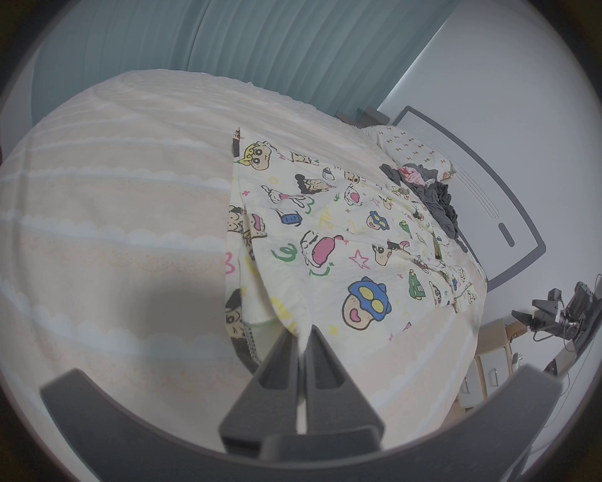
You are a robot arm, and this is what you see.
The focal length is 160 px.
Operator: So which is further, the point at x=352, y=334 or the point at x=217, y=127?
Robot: Measured from the camera, the farther of the point at x=352, y=334 and the point at x=217, y=127 is the point at x=217, y=127.
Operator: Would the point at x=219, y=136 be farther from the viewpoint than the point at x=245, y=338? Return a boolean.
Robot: True
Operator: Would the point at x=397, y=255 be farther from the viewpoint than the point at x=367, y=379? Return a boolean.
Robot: True
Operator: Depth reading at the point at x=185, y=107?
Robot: The scene depth at the point at x=185, y=107 is 23 cm.
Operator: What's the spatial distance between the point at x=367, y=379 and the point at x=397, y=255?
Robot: The estimated distance from the point at x=397, y=255 to the point at x=367, y=379 is 16 cm.
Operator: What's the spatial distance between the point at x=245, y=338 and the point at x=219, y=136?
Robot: The distance of the point at x=245, y=338 from the point at x=219, y=136 is about 28 cm.
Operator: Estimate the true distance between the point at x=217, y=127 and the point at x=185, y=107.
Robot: The distance of the point at x=217, y=127 from the point at x=185, y=107 is about 12 cm.
